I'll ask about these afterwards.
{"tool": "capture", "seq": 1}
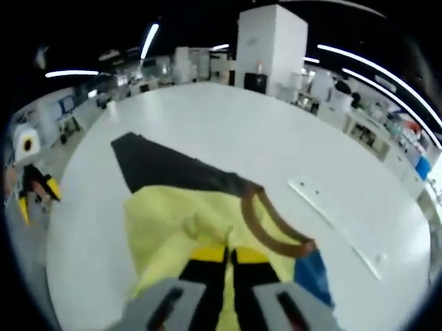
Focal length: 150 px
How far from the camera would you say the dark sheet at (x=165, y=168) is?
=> Approx. 271 mm
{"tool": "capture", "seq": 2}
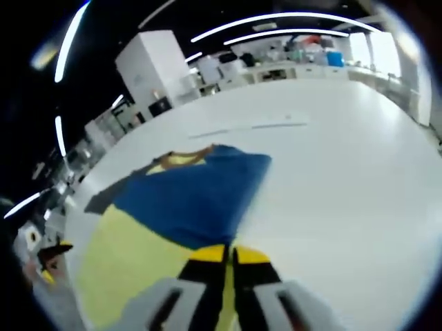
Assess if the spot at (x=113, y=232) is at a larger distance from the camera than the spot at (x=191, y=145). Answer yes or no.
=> No
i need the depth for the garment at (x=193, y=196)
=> Approx. 195 mm
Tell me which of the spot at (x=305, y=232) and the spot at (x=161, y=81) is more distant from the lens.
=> The spot at (x=161, y=81)
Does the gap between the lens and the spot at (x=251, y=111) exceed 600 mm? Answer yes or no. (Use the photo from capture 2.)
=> No
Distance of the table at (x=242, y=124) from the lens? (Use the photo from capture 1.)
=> Approx. 435 mm
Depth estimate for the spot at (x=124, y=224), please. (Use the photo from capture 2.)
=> Approx. 210 mm
